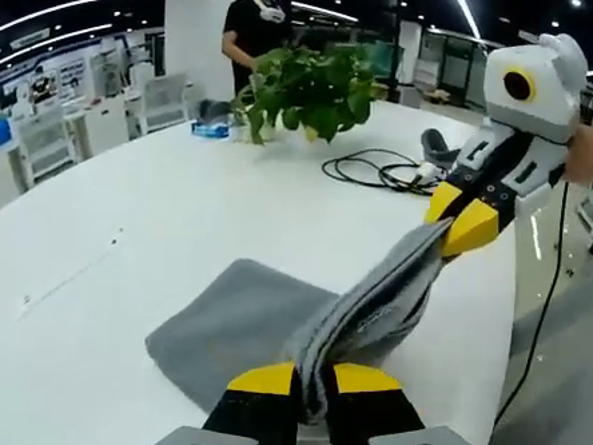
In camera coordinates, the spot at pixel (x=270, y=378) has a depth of 9.1 centimetres.
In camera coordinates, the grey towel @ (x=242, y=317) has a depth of 29.4 centimetres.
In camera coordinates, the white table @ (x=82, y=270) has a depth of 36.1 centimetres.
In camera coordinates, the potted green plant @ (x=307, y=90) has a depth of 61.8 centimetres.
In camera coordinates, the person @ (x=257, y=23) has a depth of 128.3 centimetres.
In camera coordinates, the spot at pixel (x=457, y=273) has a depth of 37.5 centimetres.
